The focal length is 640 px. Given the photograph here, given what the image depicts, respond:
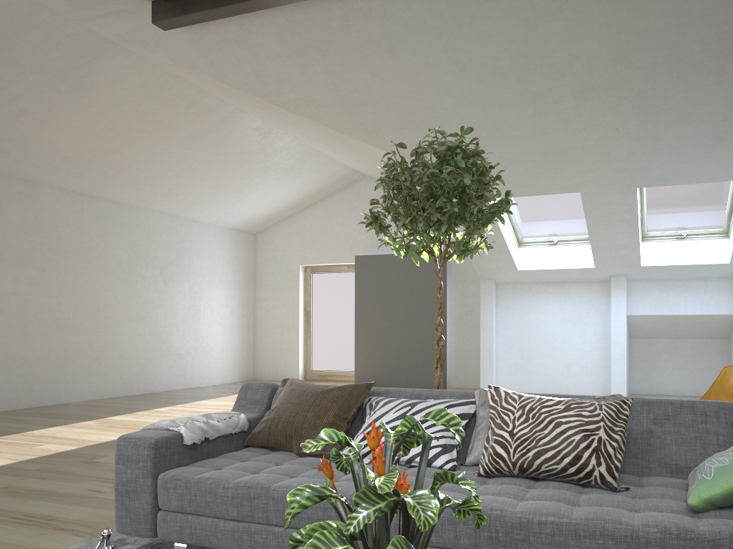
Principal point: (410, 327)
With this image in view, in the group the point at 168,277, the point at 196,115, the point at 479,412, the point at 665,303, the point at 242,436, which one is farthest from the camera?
the point at 168,277

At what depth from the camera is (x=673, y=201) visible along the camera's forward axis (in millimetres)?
7588

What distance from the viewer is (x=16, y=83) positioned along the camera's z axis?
20.0 feet

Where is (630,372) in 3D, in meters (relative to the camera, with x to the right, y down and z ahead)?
(3.34, 0.69, 9.61)

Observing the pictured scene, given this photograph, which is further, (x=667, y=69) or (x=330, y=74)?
(x=330, y=74)

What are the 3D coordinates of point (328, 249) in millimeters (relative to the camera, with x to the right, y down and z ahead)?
(-1476, -1414, 11500)

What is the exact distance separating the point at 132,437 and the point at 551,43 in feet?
14.4

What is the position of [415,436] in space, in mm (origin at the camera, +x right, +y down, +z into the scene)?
(10, 219, 1274)

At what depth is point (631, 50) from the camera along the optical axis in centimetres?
509

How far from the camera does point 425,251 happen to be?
11.6 feet

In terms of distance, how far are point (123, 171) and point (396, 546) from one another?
847 cm

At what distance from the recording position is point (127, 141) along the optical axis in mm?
7666

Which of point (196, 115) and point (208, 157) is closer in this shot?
point (196, 115)

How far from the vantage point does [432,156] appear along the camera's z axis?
6.77 metres

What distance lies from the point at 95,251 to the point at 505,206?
24.0 ft

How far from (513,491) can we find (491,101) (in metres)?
4.55

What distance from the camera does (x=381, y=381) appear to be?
10761mm

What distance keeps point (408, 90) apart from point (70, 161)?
4.46m

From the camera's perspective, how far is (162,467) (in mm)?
2506

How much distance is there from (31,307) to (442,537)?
24.6 ft

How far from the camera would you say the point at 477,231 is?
318cm

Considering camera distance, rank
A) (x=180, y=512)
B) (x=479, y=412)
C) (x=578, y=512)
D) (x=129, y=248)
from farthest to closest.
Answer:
(x=129, y=248) > (x=479, y=412) > (x=180, y=512) > (x=578, y=512)

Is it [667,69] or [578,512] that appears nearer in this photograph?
[578,512]
